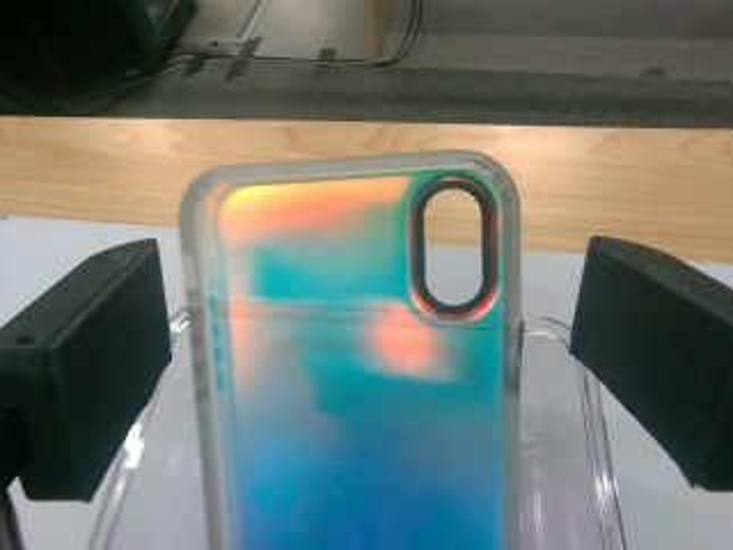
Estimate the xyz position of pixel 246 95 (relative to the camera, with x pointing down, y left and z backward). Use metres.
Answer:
(-0.526, 0.354, -1.435)

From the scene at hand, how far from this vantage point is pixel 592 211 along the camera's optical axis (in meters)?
0.257

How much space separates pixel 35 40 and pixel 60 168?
110.4cm

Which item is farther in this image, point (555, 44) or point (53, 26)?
point (555, 44)

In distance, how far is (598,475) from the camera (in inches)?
6.54

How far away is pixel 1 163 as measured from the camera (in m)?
0.305

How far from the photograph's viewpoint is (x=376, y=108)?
135.1cm

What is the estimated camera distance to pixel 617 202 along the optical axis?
0.259 meters

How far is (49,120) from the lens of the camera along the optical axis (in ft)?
1.071

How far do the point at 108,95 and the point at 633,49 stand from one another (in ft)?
4.721

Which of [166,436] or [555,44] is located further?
[555,44]

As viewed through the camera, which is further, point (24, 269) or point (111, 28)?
point (111, 28)

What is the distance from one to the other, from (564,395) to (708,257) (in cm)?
11.5

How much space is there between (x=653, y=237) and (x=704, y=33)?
150.4cm

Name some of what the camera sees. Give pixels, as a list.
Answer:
- iridescent phone case [356, 365]

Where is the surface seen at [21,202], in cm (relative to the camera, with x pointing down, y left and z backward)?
(-4.3, 20.7, -28.4)

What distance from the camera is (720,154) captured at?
10.64 inches

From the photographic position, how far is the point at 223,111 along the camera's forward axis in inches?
54.94
